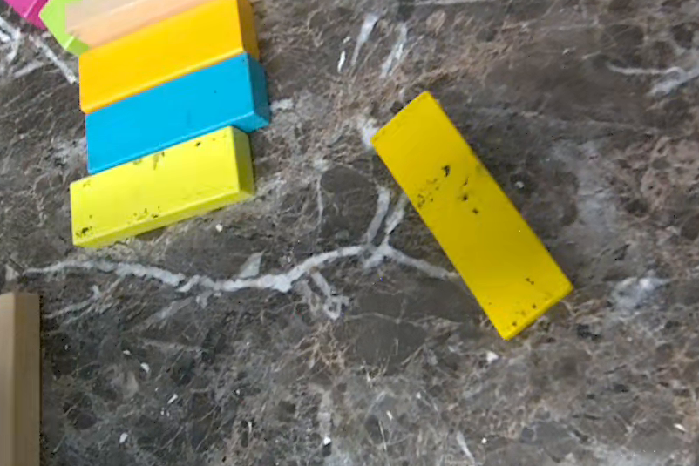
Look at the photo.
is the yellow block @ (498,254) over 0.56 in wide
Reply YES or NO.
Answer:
YES
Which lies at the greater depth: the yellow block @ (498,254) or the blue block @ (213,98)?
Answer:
blue block
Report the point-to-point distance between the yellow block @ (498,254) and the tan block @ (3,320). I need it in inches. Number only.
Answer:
9.2
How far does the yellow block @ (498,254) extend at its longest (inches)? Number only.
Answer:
3.5
